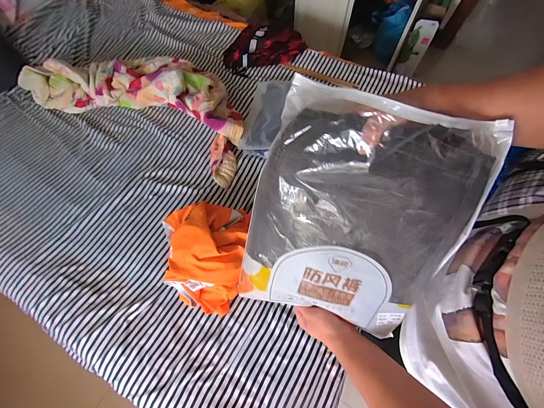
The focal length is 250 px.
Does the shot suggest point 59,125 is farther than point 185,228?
Yes

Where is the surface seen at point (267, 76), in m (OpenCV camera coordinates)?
(-0.022, -0.580, 1.153)

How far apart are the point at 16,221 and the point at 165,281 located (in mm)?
614

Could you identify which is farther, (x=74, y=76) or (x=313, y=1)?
(x=313, y=1)

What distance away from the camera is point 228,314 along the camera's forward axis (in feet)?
2.439

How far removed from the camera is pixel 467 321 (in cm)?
30.8

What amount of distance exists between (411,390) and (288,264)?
234mm

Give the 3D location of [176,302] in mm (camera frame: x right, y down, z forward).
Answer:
(-286, 295, 762)

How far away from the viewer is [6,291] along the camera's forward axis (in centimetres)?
78.7

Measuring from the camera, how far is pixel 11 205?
2.994 ft

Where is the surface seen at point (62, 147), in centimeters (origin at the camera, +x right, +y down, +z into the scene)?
(-85.9, -23.3, 103.9)

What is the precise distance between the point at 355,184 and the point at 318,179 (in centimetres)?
4.2

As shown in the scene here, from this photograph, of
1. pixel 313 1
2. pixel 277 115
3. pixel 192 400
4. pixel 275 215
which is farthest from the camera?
pixel 313 1

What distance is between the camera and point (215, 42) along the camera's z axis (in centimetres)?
128.3

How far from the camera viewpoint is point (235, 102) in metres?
1.112

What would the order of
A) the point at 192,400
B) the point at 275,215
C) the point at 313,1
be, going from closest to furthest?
the point at 275,215
the point at 192,400
the point at 313,1

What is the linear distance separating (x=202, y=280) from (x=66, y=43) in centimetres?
142.9

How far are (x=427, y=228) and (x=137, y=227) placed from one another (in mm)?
879

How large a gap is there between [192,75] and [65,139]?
593 mm

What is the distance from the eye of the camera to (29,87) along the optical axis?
1105 mm

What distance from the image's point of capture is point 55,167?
999 millimetres

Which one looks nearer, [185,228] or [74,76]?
[185,228]

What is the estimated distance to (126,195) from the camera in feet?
3.047
